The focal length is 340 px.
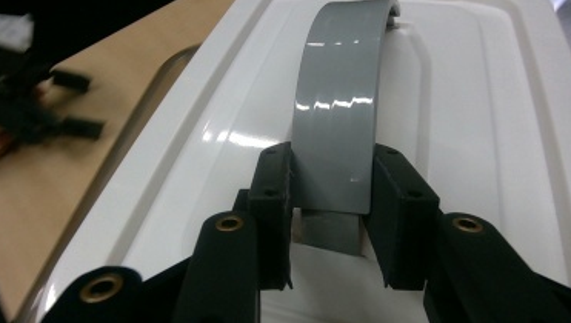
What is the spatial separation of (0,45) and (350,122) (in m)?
0.376

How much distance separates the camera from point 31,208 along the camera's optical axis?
0.341 metres

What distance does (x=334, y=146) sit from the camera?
8.9cm

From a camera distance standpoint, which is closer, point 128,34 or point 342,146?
point 342,146

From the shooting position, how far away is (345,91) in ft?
0.298

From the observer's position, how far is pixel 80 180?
0.356 m

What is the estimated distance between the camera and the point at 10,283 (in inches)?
11.67

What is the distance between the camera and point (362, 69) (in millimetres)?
91

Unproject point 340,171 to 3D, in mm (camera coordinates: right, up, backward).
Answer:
(15, -3, -88)

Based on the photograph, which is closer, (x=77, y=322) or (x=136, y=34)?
(x=77, y=322)

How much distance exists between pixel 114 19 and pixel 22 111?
0.402m

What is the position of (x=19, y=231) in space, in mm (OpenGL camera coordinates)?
(-255, -67, -327)

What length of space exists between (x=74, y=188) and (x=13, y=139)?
11.1 cm

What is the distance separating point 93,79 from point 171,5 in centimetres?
18.8

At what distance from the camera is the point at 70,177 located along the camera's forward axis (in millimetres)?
360

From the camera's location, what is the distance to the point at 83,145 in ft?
1.267

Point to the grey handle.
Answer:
(339, 119)
